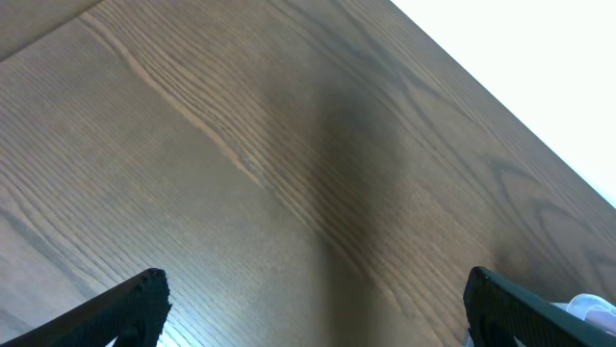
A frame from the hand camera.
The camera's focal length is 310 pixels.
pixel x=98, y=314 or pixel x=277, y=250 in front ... pixel x=98, y=314
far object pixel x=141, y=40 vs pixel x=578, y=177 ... pixel x=578, y=177
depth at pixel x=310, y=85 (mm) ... 413
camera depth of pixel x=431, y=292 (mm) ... 383
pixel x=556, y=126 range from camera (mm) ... 459
